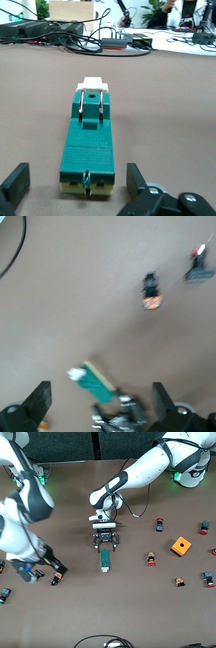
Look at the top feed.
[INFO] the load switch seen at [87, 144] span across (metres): 0.043
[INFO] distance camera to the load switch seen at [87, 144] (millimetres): 156
